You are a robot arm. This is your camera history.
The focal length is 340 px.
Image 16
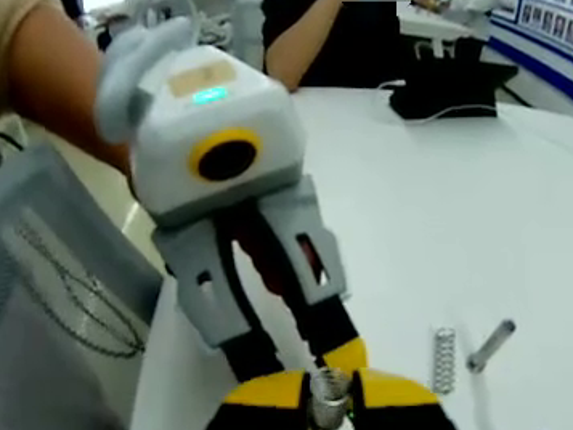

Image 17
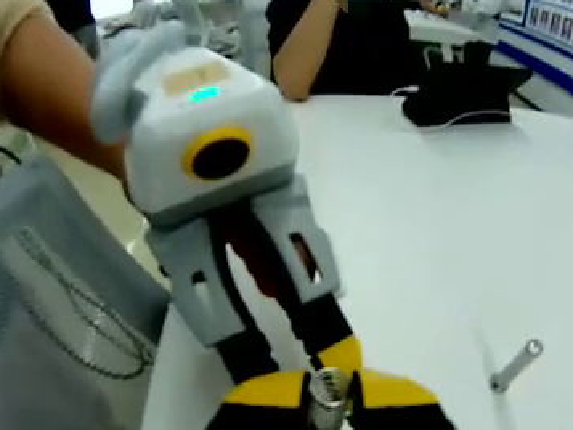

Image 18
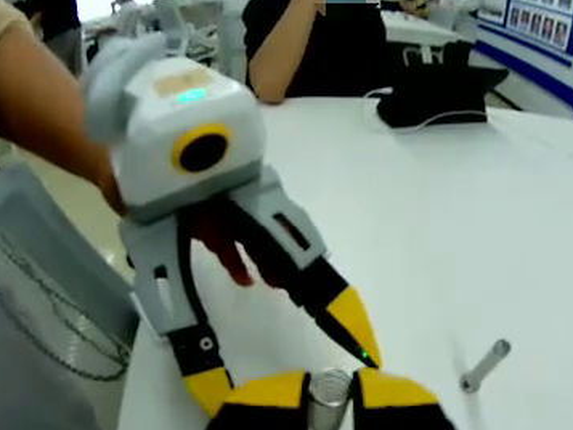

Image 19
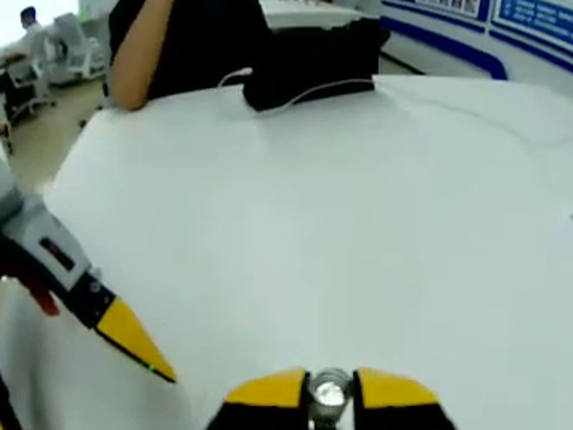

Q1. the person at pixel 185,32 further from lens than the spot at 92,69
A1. No.

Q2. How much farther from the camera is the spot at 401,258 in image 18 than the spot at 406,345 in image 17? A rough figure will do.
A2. 8 cm.

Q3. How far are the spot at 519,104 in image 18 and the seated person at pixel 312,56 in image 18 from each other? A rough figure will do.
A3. About 317 cm.

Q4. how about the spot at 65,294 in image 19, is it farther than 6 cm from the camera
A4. Yes.

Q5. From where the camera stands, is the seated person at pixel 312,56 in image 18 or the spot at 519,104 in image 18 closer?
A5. The seated person at pixel 312,56 in image 18.

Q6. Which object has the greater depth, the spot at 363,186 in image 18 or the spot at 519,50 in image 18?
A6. The spot at 519,50 in image 18.

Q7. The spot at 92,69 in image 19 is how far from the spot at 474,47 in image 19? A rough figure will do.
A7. About 309 cm.

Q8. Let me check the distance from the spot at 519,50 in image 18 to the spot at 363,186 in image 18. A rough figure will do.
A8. About 349 cm.

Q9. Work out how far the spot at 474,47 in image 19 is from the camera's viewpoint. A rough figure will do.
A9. About 232 cm.

